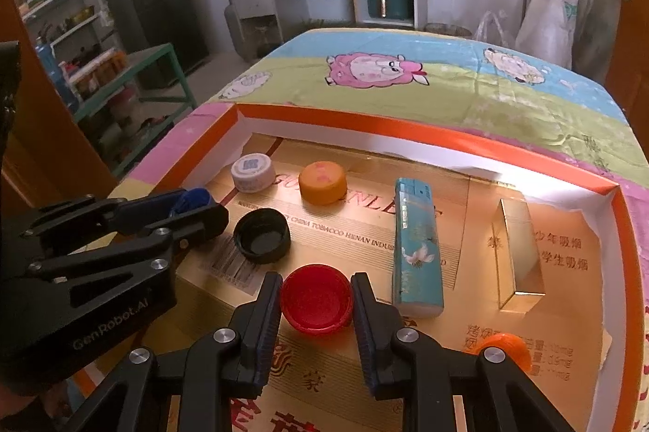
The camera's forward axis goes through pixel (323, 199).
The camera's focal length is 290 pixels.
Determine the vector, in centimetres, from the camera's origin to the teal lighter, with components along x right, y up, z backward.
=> (4.7, -1.9, -13.2)
